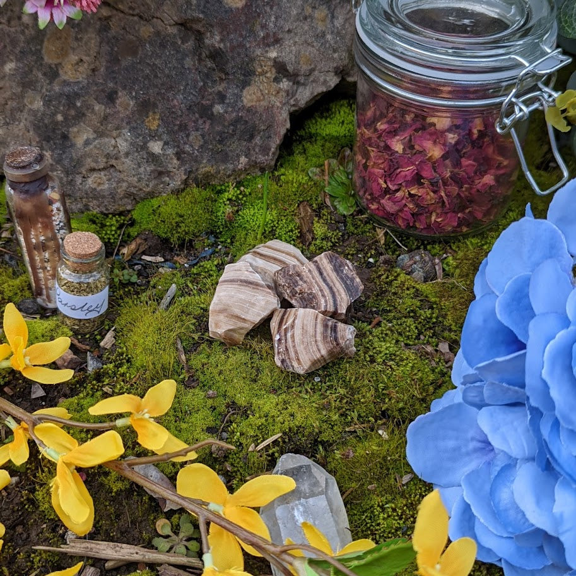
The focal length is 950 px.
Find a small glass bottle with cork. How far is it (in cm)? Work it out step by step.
Pixel: (82, 282)
Endpoints: (82, 232), (82, 333)
Span in pixels = 333 - 232 = 101 px
Real span ~ 4.4 cm
Distance from the camera = focal length * real span / span in pixels = 950 * 4.4 / 101 = 41.4 cm
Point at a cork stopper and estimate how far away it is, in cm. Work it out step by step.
Pixel: (25, 164)
Endpoints: (4, 166), (47, 162)
Span in pixels = sqrt((47 - 4)**2 + (166 - 162)**2) = 43 px
Real span ~ 1.8 cm
Distance from the camera = focal length * real span / span in pixels = 950 * 1.8 / 43 = 39.8 cm
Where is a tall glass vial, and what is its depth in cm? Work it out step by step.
Pixel: (36, 217)
Endpoints: (25, 146), (50, 307)
Span in pixels = sqrt((50 - 25)**2 + (307 - 146)**2) = 163 px
Real span ~ 7.0 cm
Distance from the camera = focal length * real span / span in pixels = 950 * 7.0 / 163 = 40.8 cm
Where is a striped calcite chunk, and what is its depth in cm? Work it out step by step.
Pixel: (320, 285)
Endpoints: (274, 281), (363, 287)
Span in pixels = sqrt((363 - 274)**2 + (287 - 281)**2) = 89 px
Real span ~ 4.0 cm
Distance from the camera = focal length * real span / span in pixels = 950 * 4.0 / 89 = 42.7 cm
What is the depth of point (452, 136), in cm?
41.9
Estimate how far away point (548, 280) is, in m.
0.289
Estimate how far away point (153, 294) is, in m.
0.442
